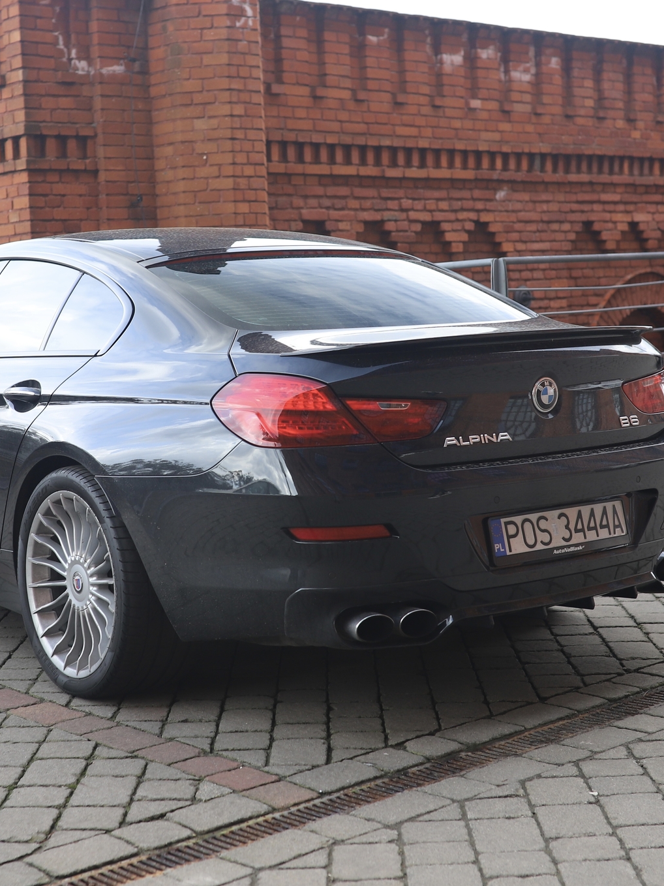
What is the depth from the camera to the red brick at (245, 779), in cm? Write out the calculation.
Opposite edges: (204, 777), (278, 777)
Real span across the view ~ 19.9 cm
Span in pixels = 278 - 204 = 74 px
Focal length ~ 1340 px
Depth = focal length * real span / span in pixels = 1340 * 19.9 / 74 = 360.4 cm
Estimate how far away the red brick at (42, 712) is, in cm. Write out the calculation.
Opposite edges: (9, 710), (84, 714)
Real span across the view ~ 24.0 cm
Span in pixels = sqrt((84 - 9)**2 + (714 - 710)**2) = 75 px
Depth = focal length * real span / span in pixels = 1340 * 24.0 / 75 = 428.8 cm
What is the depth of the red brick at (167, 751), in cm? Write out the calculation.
Opposite edges: (134, 752), (200, 751)
Real span across the view ~ 18.8 cm
Span in pixels = sqrt((200 - 134)**2 + (752 - 751)**2) = 66 px
Depth = focal length * real span / span in pixels = 1340 * 18.8 / 66 = 381.7 cm
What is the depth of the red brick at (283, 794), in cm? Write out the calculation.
Opposite edges: (242, 794), (316, 794)
Real span across the view ~ 19.5 cm
Span in pixels = 316 - 242 = 74 px
Depth = focal length * real span / span in pixels = 1340 * 19.5 / 74 = 353.1 cm
